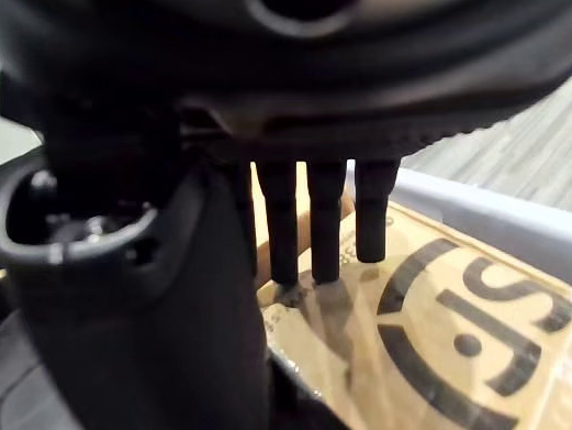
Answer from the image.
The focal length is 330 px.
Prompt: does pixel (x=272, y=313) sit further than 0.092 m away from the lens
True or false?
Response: true

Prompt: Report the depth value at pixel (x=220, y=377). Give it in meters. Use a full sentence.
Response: The distance from the camera to pixel (x=220, y=377) is 0.061 m.

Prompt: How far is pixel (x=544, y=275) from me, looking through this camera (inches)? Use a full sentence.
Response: Pixel (x=544, y=275) sits 4.9 in from the camera.

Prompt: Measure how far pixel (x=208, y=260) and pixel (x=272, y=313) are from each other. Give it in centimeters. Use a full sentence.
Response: A string stretched from pixel (x=208, y=260) to pixel (x=272, y=313) would measure 8.5 cm.

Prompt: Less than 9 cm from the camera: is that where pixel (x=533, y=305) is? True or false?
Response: false

